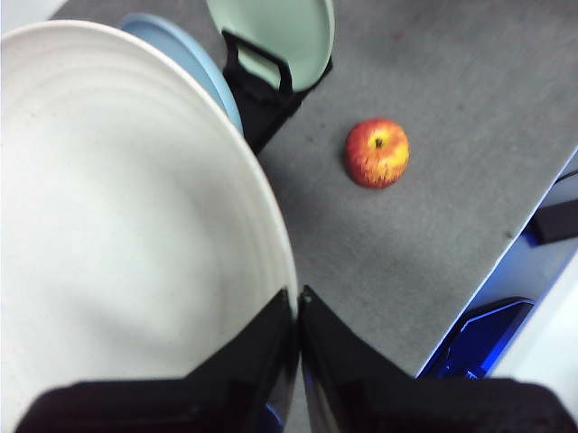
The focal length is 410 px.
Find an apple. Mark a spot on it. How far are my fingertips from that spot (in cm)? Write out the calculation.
Where the fingertips would meet: pixel (295, 299), depth ≈ 13.3 cm
Apple: pixel (377, 152), depth ≈ 44.3 cm
Forward = object depth - fingertip depth = 44.3 - 13.3 = 31.0 cm
Right of the fingertips ≈ 8.9 cm
Down from the fingertips ≈ -9.6 cm
Distance = sqrt(forward^2 + right^2 + down^2) = sqrt(31.0^2 + 8.9^2 + (-9.6)^2) = 33.7 cm
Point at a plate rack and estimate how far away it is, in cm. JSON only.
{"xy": [262, 99], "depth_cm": 52.9}
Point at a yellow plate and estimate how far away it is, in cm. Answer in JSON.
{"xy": [117, 207], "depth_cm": 18.2}
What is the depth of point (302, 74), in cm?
49.8
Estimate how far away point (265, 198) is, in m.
0.132
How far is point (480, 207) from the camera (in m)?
0.445
